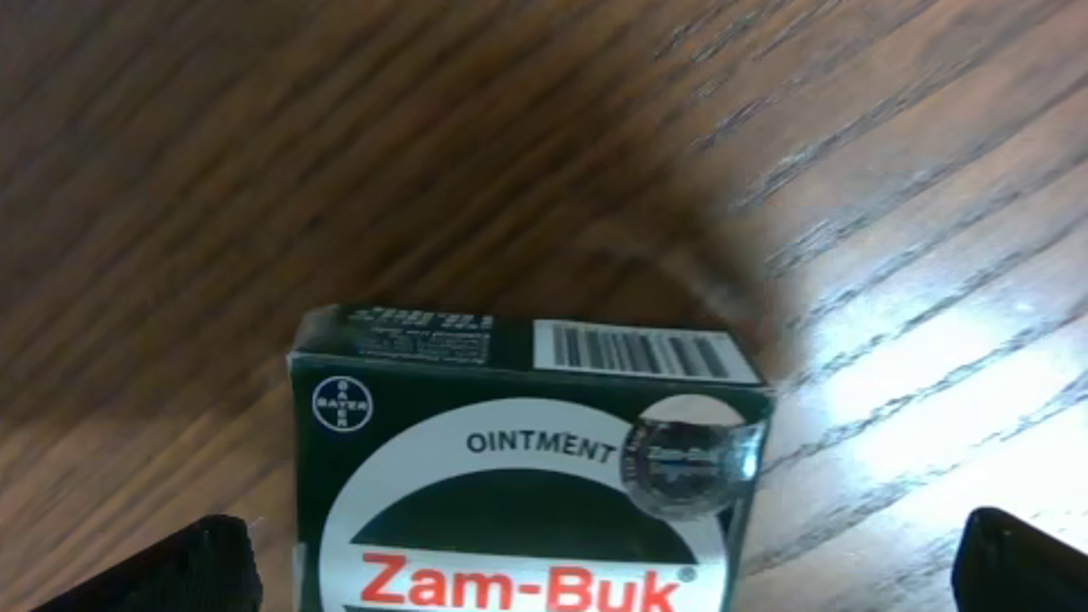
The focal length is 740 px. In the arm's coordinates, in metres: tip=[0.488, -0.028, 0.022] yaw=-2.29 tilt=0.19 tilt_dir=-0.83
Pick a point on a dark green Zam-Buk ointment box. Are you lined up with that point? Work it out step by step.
Dark green Zam-Buk ointment box: pixel (529, 449)
Going straight down, the gripper lands at: (581, 534)
Gap right in the picture ≈ -0.007 m
Gap up in the picture ≈ 0.013 m
Picture right, in the arm's axes = (cos(yaw), sin(yaw)) = (cos(-2.29), sin(-2.29)) = (-0.659, -0.752)
Picture up, in the arm's axes = (-sin(yaw), cos(yaw)) = (0.752, -0.659)
Move = gap right × picture right + gap up × picture up = -0.007 × (-0.659, -0.752) + 0.013 × (0.752, -0.659) = (0.014, -0.003) m
Goal = tip + move = (0.488, -0.028) + (0.014, -0.003) = (0.502, -0.031) m
Length of the move = √(0.014² + (-0.003)²) = 0.014 m
Lined up (within 0.02 m)? 0.014 < 0.02, so yes
